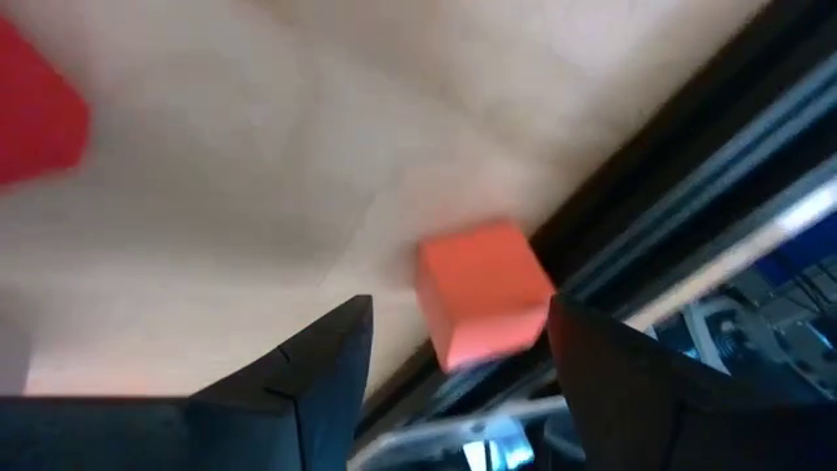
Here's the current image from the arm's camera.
How far is the black frame rail laterally from where the fingertips are? (in millimetres) Digits only. Positive means left.
-56
How far is the small orange cube from where the picture was taken? (in millimetres) Digits only.
117
What's the approach distance from the fingertips to the black frame rail? (in millimetres) Digits only.
11
What two moves in the plane normal to the approach direction would put the TCP in line with the red block? (in millimetres) Digits only. Positive means left and up.
62, 52
In the end effector's frame, what's the up/down move from the current aim to the small orange cube? (in millimetres) Digits only. Count up as positive.
1
In the tool frame, what's the up-or-down component of the offset to the black frame rail from the tool axis? (in millimetres) Digits only. Count up as positive.
34
The small orange cube, left or right of the fingertips, and how much? (in millimetres) Digits only. Positive means left.
-6
